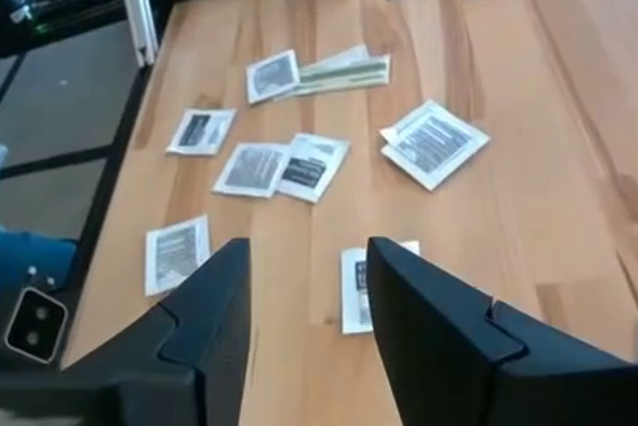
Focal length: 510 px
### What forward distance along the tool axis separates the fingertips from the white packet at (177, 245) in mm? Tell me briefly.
249 millimetres ahead.

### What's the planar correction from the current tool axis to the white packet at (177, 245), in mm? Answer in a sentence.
Go 83 millimetres left and 128 millimetres down.

